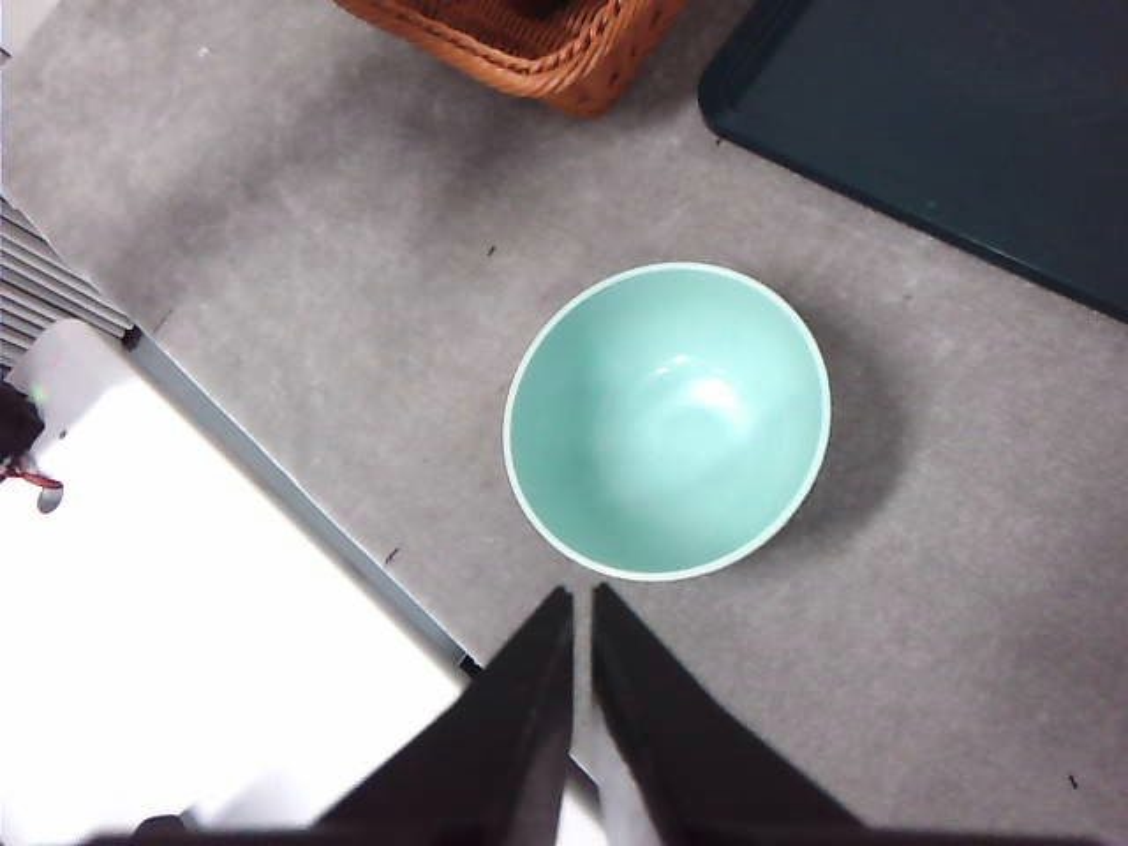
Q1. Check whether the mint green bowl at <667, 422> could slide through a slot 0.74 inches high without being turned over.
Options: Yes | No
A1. No

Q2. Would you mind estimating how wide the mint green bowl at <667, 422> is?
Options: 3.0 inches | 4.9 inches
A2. 4.9 inches

